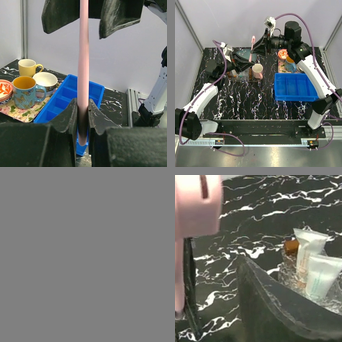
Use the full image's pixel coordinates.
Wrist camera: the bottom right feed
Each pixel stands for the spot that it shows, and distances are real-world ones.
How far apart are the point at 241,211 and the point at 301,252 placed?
0.849 ft

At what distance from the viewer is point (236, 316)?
1.968ft

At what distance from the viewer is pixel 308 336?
2.41 inches

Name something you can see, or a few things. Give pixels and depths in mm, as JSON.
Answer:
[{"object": "tray", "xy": [339, 304], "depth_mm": 530}]

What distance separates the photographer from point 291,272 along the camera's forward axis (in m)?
0.611

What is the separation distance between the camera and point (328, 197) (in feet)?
2.396

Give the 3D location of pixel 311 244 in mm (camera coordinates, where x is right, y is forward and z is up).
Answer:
(78, 481, 22)

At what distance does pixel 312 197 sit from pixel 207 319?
370 mm

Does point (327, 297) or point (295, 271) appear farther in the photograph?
point (295, 271)

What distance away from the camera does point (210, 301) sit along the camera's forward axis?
24.37 inches

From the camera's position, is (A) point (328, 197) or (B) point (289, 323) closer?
(B) point (289, 323)

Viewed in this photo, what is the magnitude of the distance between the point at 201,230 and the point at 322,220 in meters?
0.626

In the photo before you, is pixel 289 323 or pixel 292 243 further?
pixel 292 243

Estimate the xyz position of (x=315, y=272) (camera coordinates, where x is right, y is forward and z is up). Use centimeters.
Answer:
(8.3, 48.6, -2.0)

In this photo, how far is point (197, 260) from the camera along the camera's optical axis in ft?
2.193

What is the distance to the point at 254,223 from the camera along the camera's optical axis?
0.708m

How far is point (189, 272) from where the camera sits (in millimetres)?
211

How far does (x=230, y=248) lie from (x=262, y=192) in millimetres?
176
